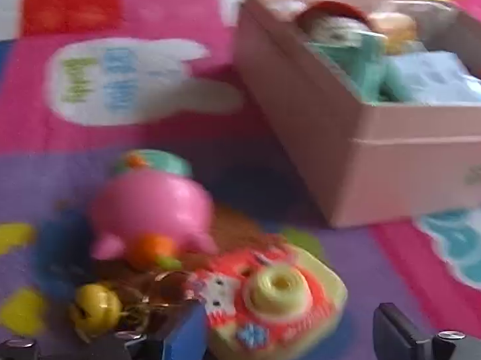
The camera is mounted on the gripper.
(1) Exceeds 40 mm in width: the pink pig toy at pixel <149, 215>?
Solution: Yep.
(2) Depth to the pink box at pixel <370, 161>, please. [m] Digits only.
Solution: 0.217
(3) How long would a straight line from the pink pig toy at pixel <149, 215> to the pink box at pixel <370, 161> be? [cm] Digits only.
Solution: 9.8
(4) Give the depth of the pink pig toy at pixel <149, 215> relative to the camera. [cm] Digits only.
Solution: 18.5
